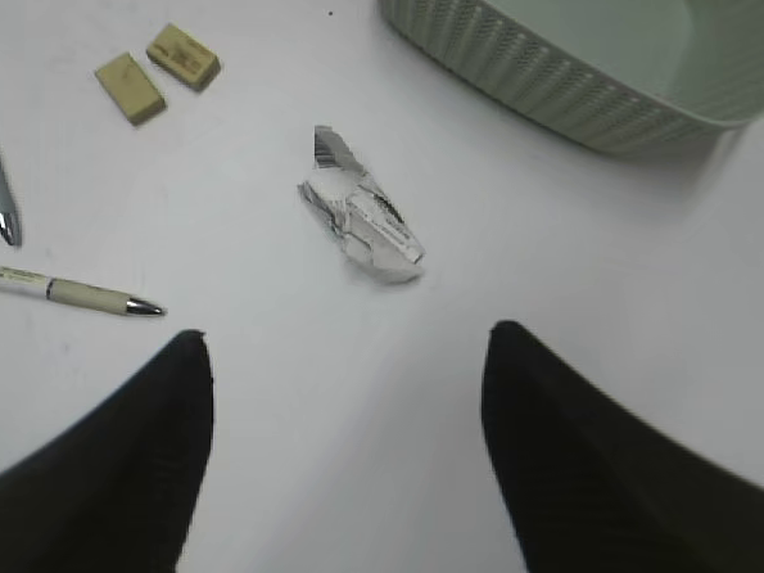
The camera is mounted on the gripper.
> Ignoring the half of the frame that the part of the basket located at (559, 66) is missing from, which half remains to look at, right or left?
Right
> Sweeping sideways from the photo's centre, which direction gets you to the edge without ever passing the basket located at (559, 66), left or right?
Left
